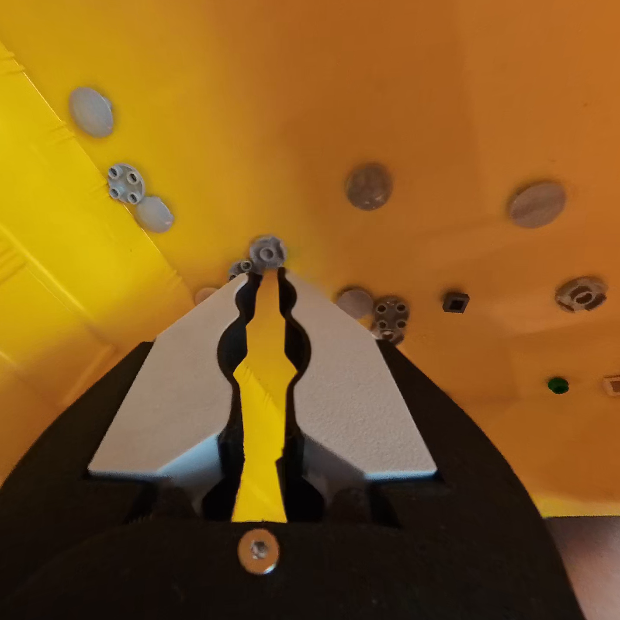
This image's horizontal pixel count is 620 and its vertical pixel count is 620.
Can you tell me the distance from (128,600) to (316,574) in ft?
0.082

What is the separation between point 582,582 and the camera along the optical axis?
0.216m

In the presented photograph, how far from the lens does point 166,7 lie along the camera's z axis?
0.321ft

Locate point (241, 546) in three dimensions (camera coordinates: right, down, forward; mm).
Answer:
(-11, 34, 51)

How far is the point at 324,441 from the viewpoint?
0.070 meters

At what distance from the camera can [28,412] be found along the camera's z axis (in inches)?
3.64

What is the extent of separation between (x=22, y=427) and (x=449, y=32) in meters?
0.163

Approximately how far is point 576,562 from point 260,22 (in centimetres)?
30.2

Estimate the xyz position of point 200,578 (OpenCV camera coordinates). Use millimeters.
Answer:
(-15, 36, 46)

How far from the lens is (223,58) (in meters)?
0.106

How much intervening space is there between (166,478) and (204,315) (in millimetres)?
50

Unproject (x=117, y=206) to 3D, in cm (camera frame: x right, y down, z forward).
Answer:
(-8.0, -4.3, 13.4)

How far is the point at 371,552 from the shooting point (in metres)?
0.052

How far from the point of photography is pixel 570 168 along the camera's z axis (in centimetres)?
12.3

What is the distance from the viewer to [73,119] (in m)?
0.116

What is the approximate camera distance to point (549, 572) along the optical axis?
2.22 inches

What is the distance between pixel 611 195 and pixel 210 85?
0.445ft

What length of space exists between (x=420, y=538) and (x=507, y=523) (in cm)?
1.7
